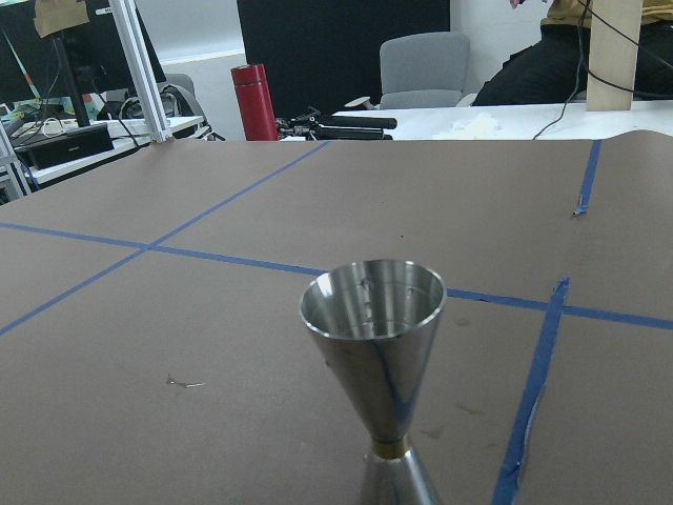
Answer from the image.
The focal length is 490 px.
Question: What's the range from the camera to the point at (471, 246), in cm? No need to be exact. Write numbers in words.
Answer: Forty-three centimetres

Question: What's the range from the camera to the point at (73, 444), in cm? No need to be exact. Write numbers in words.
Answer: Twenty-eight centimetres

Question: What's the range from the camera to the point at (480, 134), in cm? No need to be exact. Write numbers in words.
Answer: One hundred six centimetres

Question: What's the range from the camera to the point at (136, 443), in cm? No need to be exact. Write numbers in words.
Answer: Twenty-seven centimetres

